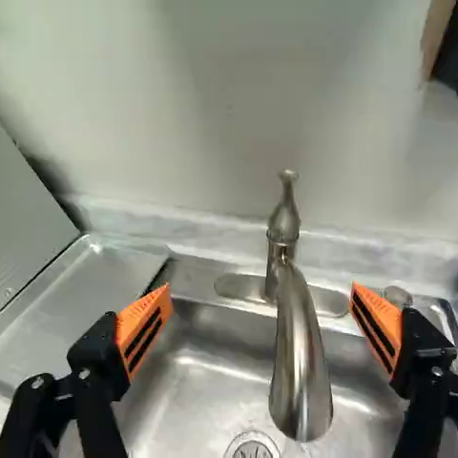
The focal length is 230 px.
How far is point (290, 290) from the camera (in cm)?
21.9
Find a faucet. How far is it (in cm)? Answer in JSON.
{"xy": [300, 393], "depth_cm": 16.9}
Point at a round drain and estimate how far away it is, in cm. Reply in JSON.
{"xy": [253, 444], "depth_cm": 44.9}
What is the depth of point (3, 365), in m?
0.356
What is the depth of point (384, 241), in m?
0.413
